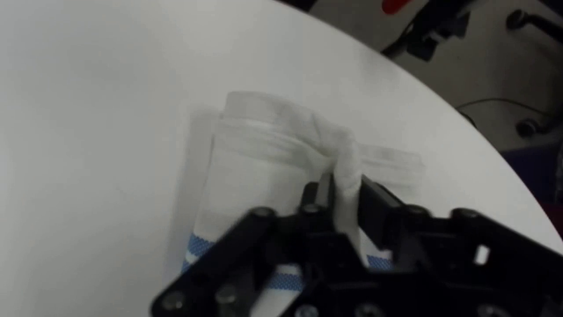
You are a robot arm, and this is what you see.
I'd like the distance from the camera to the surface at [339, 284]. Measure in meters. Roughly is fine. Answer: Approximately 0.08 meters
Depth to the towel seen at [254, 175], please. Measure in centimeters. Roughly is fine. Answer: Approximately 19 centimeters
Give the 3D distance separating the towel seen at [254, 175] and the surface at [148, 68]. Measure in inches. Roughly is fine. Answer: Approximately 4 inches
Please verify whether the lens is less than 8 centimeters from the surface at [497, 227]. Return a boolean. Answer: False
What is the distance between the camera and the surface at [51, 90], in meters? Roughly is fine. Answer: Approximately 0.18 meters
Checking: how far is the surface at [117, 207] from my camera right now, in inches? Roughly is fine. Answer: Approximately 7 inches
